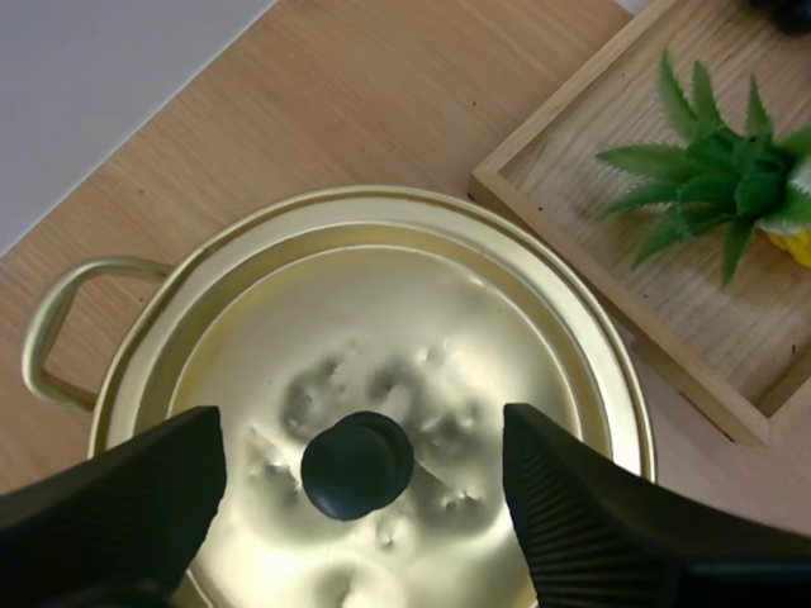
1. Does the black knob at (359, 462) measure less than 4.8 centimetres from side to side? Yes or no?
Yes.
